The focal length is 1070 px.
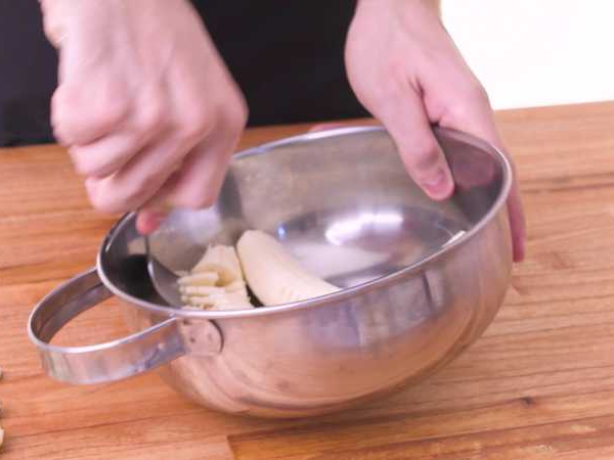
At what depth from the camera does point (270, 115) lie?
47.1 inches

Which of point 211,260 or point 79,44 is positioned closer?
point 79,44

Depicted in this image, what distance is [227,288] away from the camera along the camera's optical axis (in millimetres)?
785

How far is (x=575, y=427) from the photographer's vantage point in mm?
694

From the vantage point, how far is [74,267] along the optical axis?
0.93 meters

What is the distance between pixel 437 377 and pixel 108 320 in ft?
0.90

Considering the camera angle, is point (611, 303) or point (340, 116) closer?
point (611, 303)

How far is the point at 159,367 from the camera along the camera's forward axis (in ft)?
2.13

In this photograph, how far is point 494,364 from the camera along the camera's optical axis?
30.1 inches

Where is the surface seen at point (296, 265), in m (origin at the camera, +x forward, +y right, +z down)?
(0.81, -0.01, 0.03)

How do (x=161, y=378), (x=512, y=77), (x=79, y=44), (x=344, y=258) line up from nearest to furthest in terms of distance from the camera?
(x=79, y=44), (x=161, y=378), (x=344, y=258), (x=512, y=77)

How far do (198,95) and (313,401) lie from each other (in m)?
0.20

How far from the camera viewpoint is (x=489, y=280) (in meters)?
0.67

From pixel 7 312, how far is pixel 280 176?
249 mm

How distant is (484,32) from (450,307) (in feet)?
9.07

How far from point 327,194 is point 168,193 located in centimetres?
25

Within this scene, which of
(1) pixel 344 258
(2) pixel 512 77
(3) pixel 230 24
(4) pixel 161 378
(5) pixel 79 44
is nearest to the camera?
(5) pixel 79 44

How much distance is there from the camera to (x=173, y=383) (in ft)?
2.22

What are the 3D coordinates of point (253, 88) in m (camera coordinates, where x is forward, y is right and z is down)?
(1.18, -0.06, -0.16)

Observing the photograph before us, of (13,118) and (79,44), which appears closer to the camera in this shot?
(79,44)

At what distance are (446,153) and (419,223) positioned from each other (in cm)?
7

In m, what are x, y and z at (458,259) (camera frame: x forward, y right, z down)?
(0.64, 0.09, 0.02)

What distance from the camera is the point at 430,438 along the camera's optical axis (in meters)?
0.69
